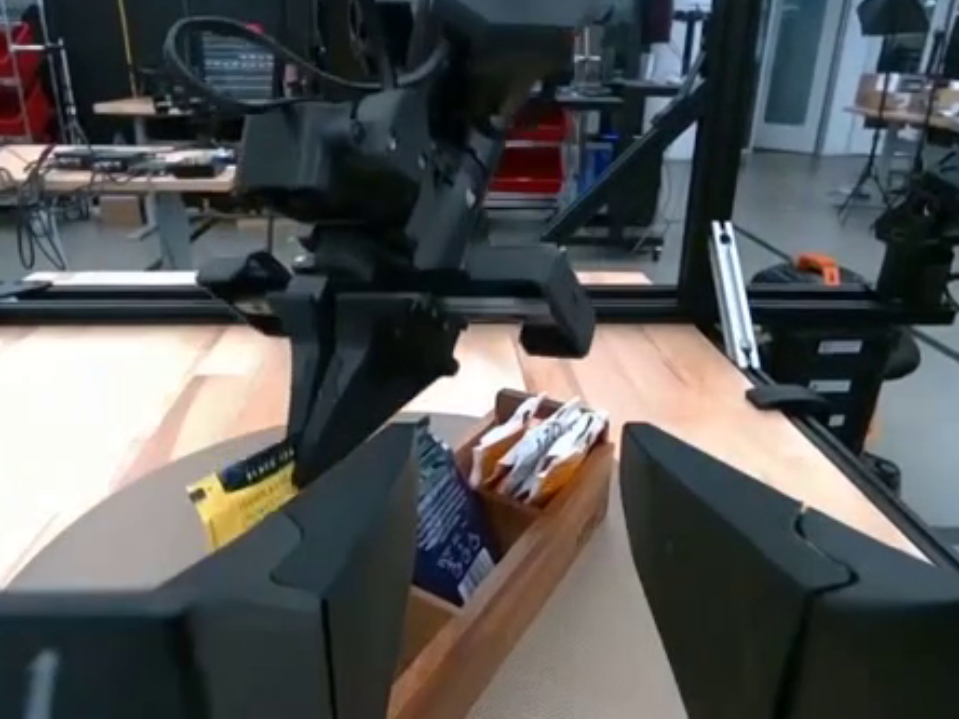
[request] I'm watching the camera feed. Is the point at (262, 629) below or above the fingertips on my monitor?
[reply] below
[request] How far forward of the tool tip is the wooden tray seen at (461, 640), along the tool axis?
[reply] roughly 11.2 cm
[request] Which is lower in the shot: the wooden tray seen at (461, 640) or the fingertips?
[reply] the wooden tray seen at (461, 640)
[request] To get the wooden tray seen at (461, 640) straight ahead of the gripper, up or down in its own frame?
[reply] down
